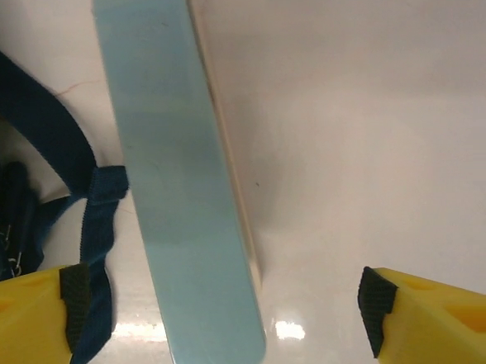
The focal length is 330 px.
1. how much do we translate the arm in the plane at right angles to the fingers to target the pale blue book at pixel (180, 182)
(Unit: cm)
left by 1.5 centimeters / up by 1.6 centimeters
